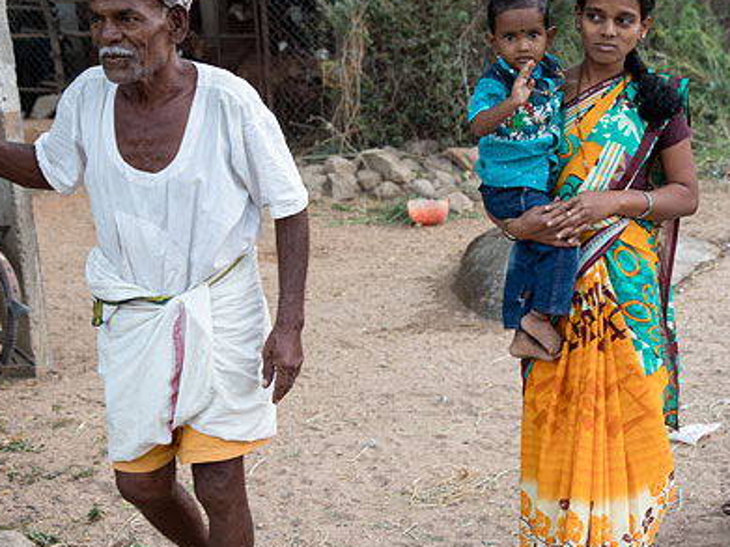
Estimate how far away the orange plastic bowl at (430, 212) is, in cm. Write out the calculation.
Endpoints: (407, 212), (449, 212)
Physical size ≈ 35.4 cm
Size in the image = 449 − 407 = 42 px
Focal length ≈ 1020 px
Depth = focal length × physical size ÷ size in the image = 1020 × 35.4 ÷ 42 = 859.7 cm
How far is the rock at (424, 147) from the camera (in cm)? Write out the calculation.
Endpoints: (404, 149), (440, 147)
Physical size ≈ 36.6 cm
Size in the image = √((440 − 404)² + (149 − 147)²) = 36 px
Depth = focal length × physical size ÷ size in the image = 1020 × 36.6 ÷ 36 = 1037.0 cm
